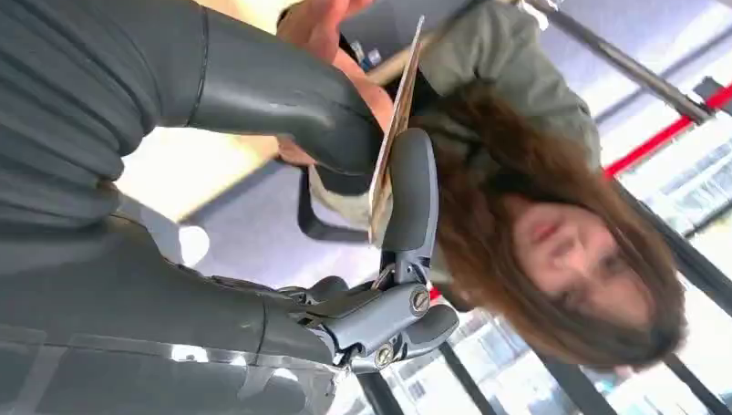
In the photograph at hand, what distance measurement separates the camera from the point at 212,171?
1.888 feet

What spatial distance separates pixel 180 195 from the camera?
1.875ft

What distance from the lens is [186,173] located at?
1.797ft

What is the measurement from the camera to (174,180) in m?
0.546

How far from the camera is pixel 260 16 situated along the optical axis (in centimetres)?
44.9

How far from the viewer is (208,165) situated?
1.843ft

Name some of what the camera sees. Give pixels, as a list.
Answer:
- thin gold-faced card (394,121)

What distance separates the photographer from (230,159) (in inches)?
22.69
